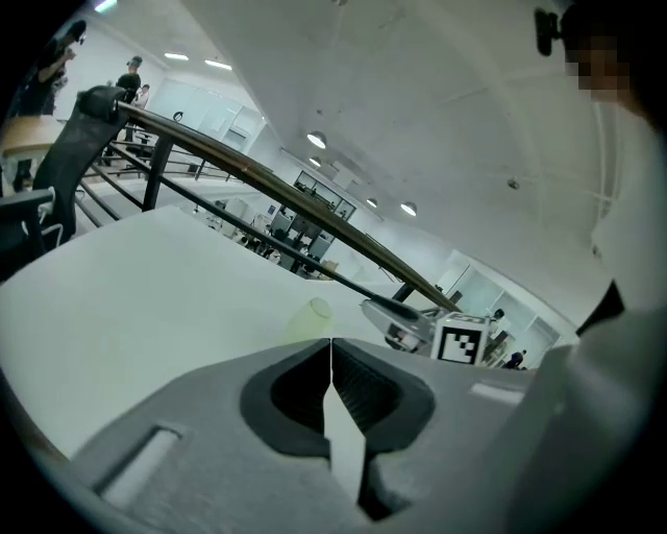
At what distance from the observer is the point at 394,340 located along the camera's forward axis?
0.235m

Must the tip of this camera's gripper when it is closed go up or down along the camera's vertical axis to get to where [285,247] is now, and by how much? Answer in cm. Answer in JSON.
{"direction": "up", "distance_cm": 12.6}

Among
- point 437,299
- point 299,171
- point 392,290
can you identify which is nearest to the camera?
point 437,299

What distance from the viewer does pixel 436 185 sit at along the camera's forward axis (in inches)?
135.04

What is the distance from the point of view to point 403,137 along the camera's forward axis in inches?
110.32

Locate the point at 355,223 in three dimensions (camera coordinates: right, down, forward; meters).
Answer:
(0.982, -1.805, 6.768)

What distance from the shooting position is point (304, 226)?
24.170 feet

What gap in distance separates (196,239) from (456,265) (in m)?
5.748

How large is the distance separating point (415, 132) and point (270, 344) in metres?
4.101

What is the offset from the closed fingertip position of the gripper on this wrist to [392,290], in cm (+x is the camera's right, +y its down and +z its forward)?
(107.5, 42.5, 266.8)

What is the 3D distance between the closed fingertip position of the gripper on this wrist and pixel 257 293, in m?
0.335

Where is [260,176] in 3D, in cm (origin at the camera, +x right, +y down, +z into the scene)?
(-27.0, -32.3, 50.4)

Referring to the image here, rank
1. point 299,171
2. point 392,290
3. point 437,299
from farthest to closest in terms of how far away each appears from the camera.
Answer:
point 299,171 > point 392,290 > point 437,299

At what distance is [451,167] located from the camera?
2.636 m

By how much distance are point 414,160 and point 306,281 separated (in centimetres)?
430.4

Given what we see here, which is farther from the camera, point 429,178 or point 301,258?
point 429,178

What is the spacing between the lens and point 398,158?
3.522 meters

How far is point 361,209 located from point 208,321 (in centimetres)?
715.4

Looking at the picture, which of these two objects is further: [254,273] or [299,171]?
[299,171]

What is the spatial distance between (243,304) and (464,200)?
15.679 ft

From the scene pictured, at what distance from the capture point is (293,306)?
0.429m

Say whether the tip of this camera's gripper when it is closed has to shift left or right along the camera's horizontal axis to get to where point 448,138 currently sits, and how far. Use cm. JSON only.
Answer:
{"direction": "right", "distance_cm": 217.0}

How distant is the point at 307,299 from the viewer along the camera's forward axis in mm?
502

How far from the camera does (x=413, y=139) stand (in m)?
2.690

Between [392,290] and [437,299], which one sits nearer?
[437,299]

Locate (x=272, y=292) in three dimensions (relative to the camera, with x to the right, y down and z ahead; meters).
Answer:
(-0.170, 0.078, 0.418)

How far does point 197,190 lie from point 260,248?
2.385 metres
